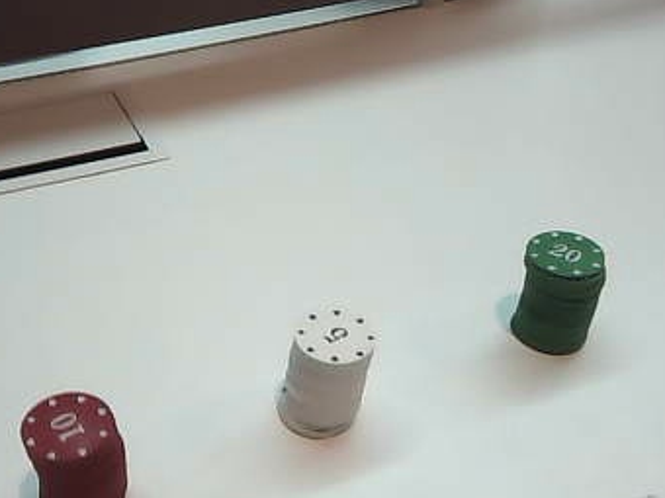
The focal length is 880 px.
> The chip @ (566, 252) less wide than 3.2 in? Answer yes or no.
Yes
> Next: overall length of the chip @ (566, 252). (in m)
It's 0.064 m long.
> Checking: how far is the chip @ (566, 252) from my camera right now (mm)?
Estimated at 456 mm.
